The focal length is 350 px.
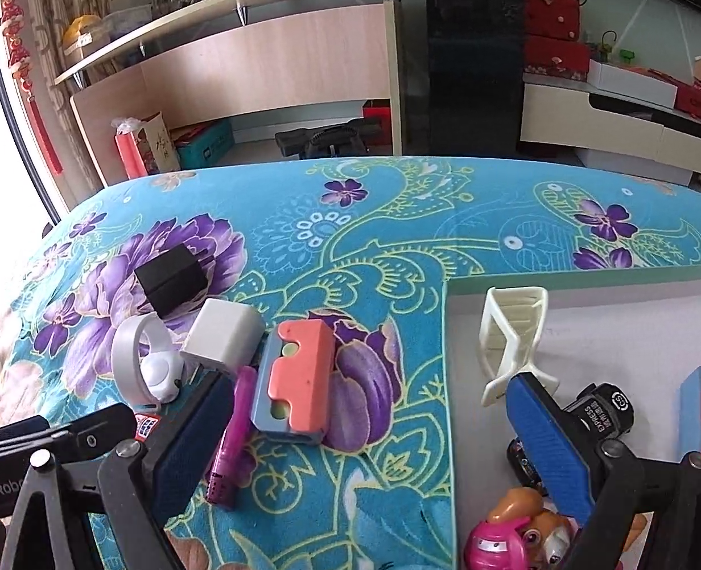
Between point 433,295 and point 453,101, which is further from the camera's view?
point 453,101

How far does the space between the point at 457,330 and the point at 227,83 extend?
4.902ft

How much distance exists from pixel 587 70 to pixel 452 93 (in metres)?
0.62

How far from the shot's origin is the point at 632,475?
5.0 cm

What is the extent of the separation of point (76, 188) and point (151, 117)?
0.46 metres

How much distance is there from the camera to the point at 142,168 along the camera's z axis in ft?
3.77

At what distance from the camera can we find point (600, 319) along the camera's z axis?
0.600ft

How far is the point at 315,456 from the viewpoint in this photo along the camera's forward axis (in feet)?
0.52

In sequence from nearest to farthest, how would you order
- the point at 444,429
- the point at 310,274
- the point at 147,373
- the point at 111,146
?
the point at 444,429, the point at 147,373, the point at 310,274, the point at 111,146

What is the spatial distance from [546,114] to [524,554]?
4.257 feet

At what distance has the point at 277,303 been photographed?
23.5 cm

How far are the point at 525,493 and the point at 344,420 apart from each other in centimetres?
9.8

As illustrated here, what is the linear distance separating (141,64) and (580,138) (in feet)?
6.27

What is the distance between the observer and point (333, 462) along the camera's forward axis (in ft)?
0.51

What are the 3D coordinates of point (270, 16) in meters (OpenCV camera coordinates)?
(-0.366, -1.163, 1.159)

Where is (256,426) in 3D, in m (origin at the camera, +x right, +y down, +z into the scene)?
(-0.046, 0.069, 0.157)

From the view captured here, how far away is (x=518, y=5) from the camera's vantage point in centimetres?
71.4

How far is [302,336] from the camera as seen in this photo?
0.628ft

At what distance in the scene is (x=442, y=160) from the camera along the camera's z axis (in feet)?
1.11

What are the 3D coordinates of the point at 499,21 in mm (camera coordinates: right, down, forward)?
(448, -812, 776)

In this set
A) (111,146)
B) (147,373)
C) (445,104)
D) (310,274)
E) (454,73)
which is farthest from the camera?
(111,146)

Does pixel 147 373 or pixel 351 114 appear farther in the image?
pixel 351 114

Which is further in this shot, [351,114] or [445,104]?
[351,114]
